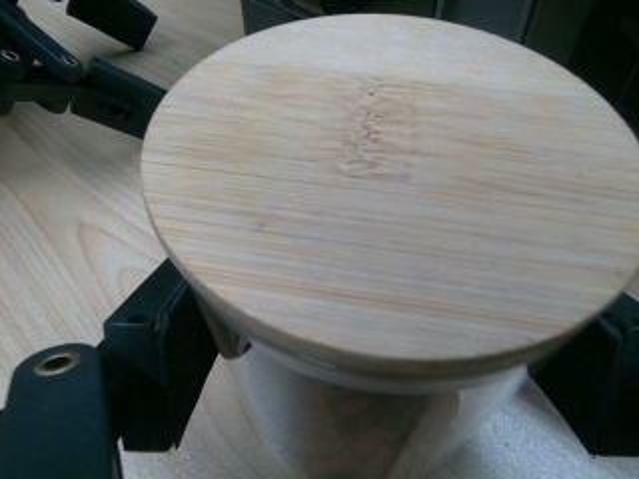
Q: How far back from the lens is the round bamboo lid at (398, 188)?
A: 6 centimeters.
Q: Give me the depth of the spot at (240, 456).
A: 12 centimeters.
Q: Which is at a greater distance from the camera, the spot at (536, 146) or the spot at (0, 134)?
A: The spot at (0, 134).
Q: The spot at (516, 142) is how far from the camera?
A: 6 centimeters.
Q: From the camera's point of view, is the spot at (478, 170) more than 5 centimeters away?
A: Yes.
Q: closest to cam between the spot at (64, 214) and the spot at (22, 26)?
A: The spot at (22, 26).
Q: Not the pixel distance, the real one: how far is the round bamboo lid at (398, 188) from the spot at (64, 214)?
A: 16 centimeters.
